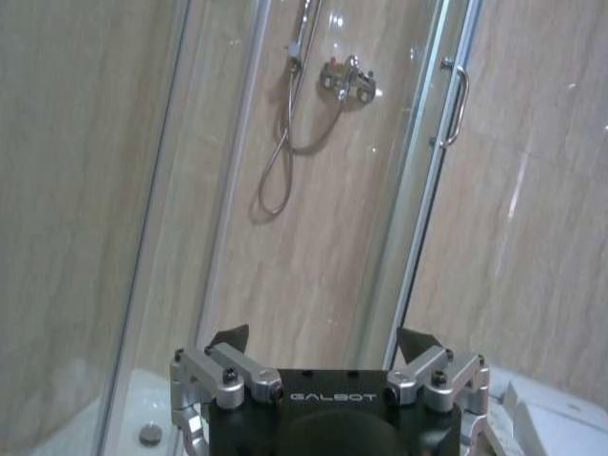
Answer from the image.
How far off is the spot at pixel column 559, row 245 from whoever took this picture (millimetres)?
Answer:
895 mm
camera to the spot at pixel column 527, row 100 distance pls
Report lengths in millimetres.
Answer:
872 mm
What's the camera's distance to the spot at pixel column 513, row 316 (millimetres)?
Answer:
902 mm
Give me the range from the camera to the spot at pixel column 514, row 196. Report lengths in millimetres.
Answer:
886 mm
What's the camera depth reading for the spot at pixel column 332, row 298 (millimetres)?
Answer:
900 mm
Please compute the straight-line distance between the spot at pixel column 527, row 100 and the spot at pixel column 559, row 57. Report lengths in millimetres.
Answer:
124 mm
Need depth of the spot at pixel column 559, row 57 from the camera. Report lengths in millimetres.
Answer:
865 mm
